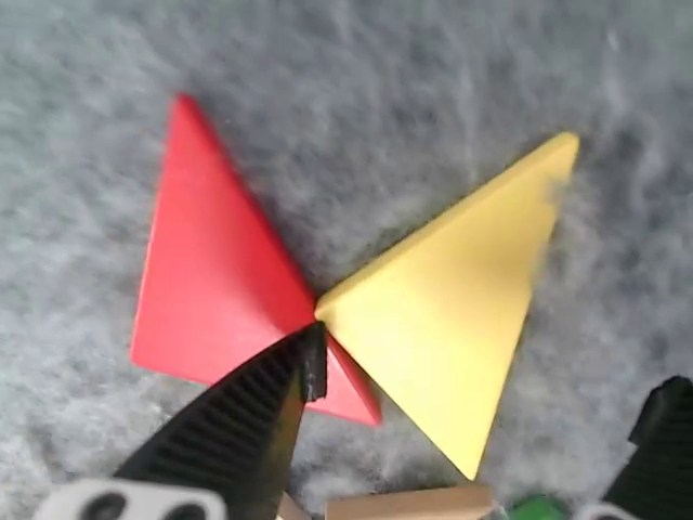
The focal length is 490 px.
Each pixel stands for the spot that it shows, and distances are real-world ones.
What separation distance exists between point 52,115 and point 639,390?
163 mm

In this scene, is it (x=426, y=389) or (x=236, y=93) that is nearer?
(x=236, y=93)

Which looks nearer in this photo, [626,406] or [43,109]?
[43,109]

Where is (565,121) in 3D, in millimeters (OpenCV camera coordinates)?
(45, -30, 106)

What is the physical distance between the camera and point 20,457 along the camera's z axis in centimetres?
16.0

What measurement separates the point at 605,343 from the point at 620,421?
27 millimetres

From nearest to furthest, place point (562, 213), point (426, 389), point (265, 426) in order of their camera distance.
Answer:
point (265, 426)
point (562, 213)
point (426, 389)

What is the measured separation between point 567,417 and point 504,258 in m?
0.054

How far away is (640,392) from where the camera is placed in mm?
133

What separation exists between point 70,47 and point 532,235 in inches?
4.40

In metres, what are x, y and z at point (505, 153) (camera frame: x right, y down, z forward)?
(0.033, -0.024, 0.109)

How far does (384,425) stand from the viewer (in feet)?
0.469

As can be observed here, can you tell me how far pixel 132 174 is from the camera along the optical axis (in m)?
0.117

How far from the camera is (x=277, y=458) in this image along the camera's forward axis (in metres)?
0.096

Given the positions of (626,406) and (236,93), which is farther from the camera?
(626,406)

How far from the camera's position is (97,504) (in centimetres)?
7.0

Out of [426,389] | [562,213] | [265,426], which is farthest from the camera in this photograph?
[426,389]

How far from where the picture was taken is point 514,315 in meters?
0.124

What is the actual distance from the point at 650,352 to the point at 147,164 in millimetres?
135

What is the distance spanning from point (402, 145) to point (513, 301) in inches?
1.90

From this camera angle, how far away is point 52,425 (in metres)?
0.152

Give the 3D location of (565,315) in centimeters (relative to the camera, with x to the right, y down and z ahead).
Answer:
(5.4, 1.4, 12.5)

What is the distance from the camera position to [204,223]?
0.392 ft
